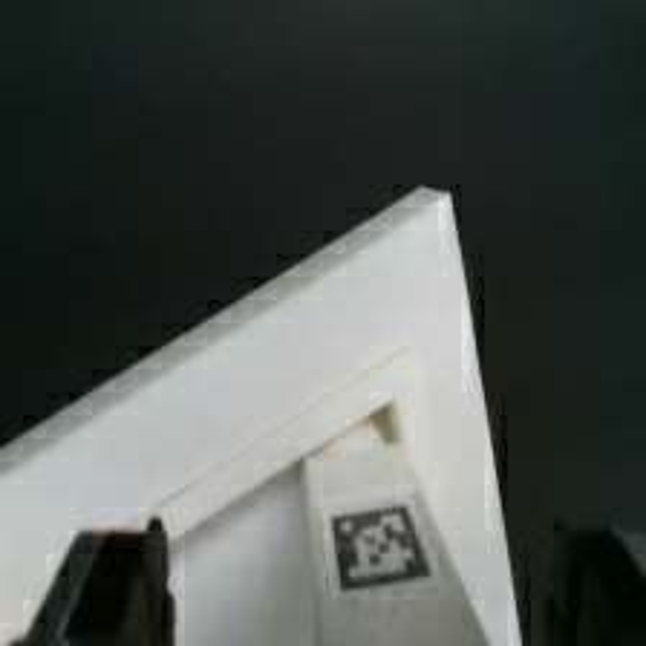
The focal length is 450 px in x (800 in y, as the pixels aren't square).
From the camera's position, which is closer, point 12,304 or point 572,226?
point 12,304

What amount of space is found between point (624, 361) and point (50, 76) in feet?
0.706

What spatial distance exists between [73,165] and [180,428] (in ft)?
0.206

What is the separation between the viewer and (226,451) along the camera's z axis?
0.135m

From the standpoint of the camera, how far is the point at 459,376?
14.1 centimetres

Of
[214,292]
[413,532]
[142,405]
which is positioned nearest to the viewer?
[413,532]

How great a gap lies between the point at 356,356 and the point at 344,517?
30 mm

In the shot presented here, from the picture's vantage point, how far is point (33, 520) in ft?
0.431

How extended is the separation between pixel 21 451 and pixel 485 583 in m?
0.149

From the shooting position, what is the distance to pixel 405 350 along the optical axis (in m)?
0.138

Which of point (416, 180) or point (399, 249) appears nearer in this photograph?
point (399, 249)

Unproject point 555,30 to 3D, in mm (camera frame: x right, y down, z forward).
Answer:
(81, -57, 162)

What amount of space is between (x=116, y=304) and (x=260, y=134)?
5.9cm

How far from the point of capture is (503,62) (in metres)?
0.161

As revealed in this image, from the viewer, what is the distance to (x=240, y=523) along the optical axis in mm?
167

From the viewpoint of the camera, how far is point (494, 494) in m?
0.147

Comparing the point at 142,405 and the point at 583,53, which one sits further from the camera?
the point at 583,53

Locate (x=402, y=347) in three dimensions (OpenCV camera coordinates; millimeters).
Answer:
(23, 5, 138)

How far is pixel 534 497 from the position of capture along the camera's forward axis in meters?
0.183

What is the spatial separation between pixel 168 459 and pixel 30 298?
0.061m

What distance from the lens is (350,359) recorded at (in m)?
0.137

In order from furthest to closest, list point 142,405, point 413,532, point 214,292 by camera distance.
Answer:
1. point 214,292
2. point 142,405
3. point 413,532

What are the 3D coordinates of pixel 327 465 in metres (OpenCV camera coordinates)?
(0.000, 0.025, 0.135)
